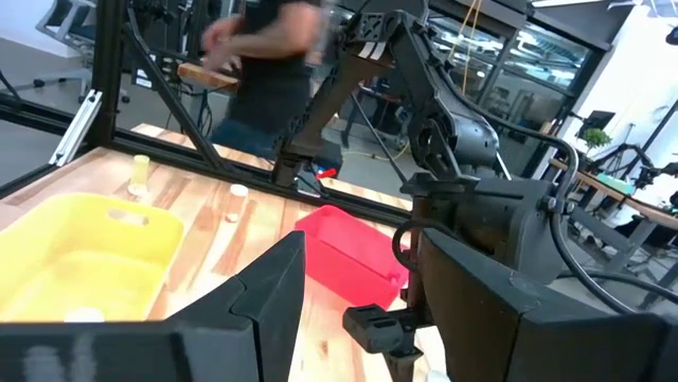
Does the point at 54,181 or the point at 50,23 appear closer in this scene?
the point at 54,181

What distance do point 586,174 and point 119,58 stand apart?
3.829m

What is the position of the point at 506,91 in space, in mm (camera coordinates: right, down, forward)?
(2470, -1402, 5024)

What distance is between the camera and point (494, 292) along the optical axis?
0.070m

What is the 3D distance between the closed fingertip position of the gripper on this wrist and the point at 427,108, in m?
0.256

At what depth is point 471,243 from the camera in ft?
0.902

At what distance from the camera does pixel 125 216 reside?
0.408 metres

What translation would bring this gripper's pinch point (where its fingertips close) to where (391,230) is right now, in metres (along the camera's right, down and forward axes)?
(0.107, 0.075, 0.652)

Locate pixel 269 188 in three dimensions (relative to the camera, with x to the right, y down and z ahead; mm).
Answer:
(-142, 0, 725)

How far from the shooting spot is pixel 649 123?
4548mm

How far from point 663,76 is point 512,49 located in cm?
188.4

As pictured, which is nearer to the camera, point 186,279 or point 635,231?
point 186,279

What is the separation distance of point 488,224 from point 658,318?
23.3 cm

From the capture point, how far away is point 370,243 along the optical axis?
23.28 inches

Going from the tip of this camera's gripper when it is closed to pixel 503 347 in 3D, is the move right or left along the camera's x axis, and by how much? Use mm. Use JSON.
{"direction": "right", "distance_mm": 22}

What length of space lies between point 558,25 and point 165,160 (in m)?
5.684

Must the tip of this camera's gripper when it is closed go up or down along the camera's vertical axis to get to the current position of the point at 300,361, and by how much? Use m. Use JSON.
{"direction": "down", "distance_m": 0.176}

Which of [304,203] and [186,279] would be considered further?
[304,203]

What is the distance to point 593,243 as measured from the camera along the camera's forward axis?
3.213 meters

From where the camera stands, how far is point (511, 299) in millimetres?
65

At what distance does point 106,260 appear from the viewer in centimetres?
41.4

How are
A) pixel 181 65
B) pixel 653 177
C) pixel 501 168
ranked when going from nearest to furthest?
pixel 501 168 → pixel 181 65 → pixel 653 177

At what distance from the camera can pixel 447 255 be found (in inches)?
3.56

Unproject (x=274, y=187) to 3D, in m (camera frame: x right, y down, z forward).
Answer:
(-0.132, -0.002, 0.728)

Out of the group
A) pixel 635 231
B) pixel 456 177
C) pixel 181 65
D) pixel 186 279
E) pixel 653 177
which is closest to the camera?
pixel 456 177

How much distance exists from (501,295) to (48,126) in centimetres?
82.4

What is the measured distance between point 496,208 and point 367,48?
1.034 feet
